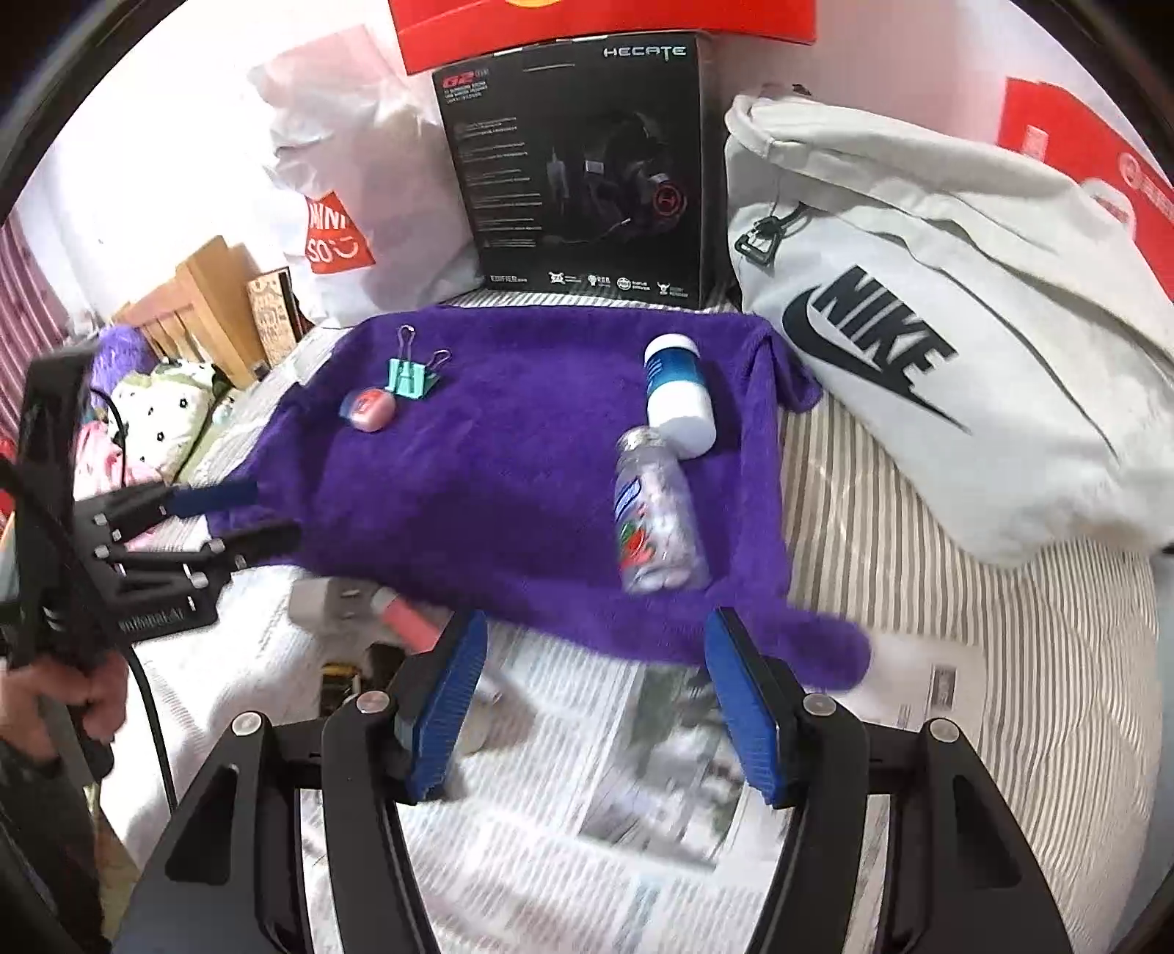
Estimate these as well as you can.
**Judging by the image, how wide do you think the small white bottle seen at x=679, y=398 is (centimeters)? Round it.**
About 3 cm across.

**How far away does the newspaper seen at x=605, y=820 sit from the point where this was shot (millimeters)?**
About 154 mm from the camera.

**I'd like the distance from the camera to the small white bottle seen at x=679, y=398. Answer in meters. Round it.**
0.23 m.

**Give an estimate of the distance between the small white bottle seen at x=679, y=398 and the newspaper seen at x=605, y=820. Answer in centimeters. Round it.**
The distance is about 21 cm.

